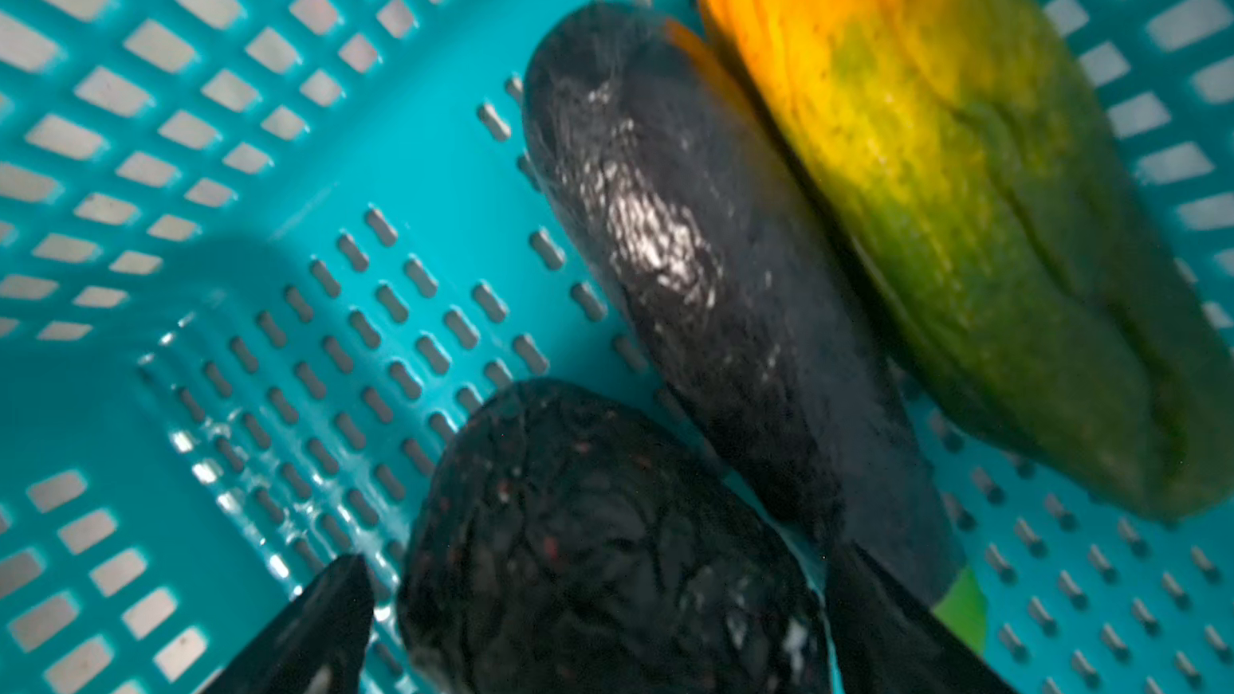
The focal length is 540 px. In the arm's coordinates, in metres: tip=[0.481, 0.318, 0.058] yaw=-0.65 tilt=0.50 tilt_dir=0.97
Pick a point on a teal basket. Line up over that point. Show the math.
Teal basket: pixel (190, 253)
Spot straight below the gripper: (583, 579)
Error right in the image ≈ -0.089 m
Error up in the image ≈ 0.056 m
Image right, in the arm's axes = (cos(yaw), sin(yaw)) = (cos(-0.65), sin(-0.65)) = (0.796, -0.605)
Image up, in the arm's axes = (-sin(yaw), cos(yaw)) = (0.605, 0.796)
Move = error right × image right + error up × image up = -0.089 × (0.796, -0.605) + 0.056 × (0.605, 0.796) = (-0.037, 0.098) m
New position = tip + move = (0.481, 0.318) + (-0.037, 0.098) = (0.444, 0.416) m
Distance to move = √((-0.037)² + 0.098²) = 0.105 m
Lined up already (within 0.02 m)? 0.105 ≥ 0.02, so no
